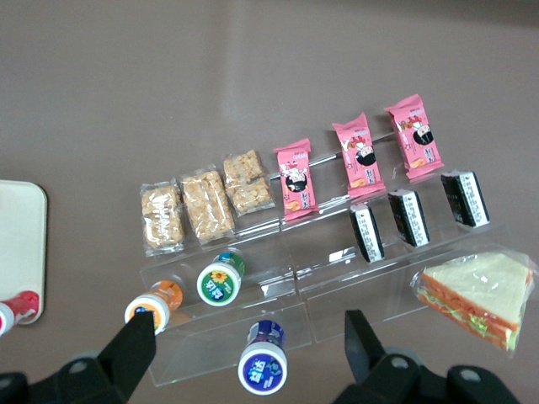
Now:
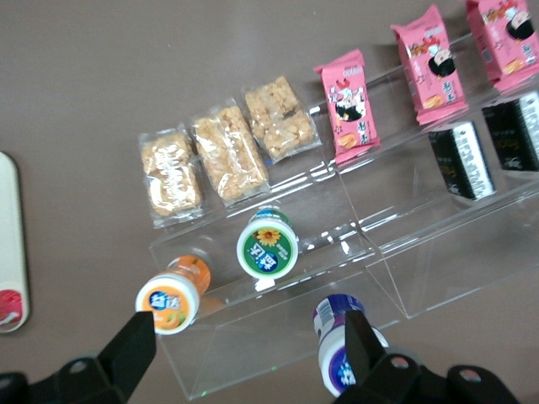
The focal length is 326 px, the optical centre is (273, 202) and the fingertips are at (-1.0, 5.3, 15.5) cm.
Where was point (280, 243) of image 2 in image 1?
[226, 282]
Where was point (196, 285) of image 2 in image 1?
[169, 304]
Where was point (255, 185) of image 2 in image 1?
[223, 231]
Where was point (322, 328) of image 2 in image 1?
[248, 343]
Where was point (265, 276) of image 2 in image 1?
[215, 303]
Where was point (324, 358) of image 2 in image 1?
[240, 362]
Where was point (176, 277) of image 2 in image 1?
[154, 297]
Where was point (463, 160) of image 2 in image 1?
[362, 234]
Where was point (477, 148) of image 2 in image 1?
[371, 227]
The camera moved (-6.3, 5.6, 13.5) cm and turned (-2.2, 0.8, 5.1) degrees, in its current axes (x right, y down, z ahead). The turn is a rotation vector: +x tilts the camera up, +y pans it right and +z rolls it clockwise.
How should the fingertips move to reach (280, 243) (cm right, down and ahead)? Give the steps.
Same point in image 1: (226, 282)
Lens distortion: small
Without the rotation = (226, 282) rotated by (2.2, -0.8, -5.1) degrees = (228, 273)
Shift in x = 228 - 280 = -52 px
Pixels from centre = 228 - 273 = -45 px
Depth = (focal length * move right - pixels from centre * move ahead) / shift = (326 * (-6.3) - (-45) * 13.5) / (-52) = (-2053.8 - (-607.5)) / (-52) = -1446.3 / (-52) = 27.8 cm
Right of the camera = (x - centre x) * depth / focal length = (280 - 273) * 27.8 / 326 = 0.6 cm
Down from the camera = (y - centre y) * depth / focal length = (243 - 202) * 27.8 / 326 = 3.5 cm
Offset = (right, down, depth) - fingertips = (0.6, 3.5, 27.8) - (-1.0, 5.3, 15.5) = (1.6, -1.8, 12.3) cm
Would closing now pinch that exact spot? no
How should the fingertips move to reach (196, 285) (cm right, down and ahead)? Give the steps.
Same point in image 1: (169, 304)
Lens distortion: small
Without the rotation = (169, 304) rotated by (2.2, -0.8, -5.1) degrees = (174, 300)
Shift in x = 174 - 196 = -22 px
Pixels from centre = 174 - 273 = -99 px
Depth = (focal length * move right - pixels from centre * move ahead) / shift = (326 * (-6.3) - (-99) * 13.5) / (-22) = (-2053.8 - (-1336.5)) / (-22) = -717.3 / (-22) = 32.6 cm
Right of the camera = (x - centre x) * depth / focal length = (196 - 273) * 32.6 / 326 = -7.7 cm
Down from the camera = (y - centre y) * depth / focal length = (285 - 202) * 32.6 / 326 = 8.3 cm
Offset = (right, down, depth) - fingertips = (-7.7, 8.3, 32.6) - (-1.0, 5.3, 15.5) = (-6.7, 3.0, 17.1) cm
Would closing now pinch that exact spot? no
